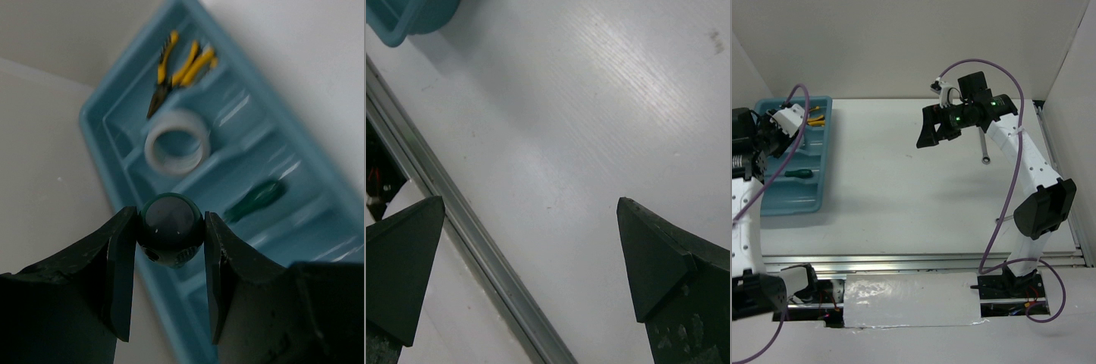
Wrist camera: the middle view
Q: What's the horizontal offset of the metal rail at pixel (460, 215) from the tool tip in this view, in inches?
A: Left by 5.0in
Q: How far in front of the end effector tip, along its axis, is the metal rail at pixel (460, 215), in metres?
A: 0.189m
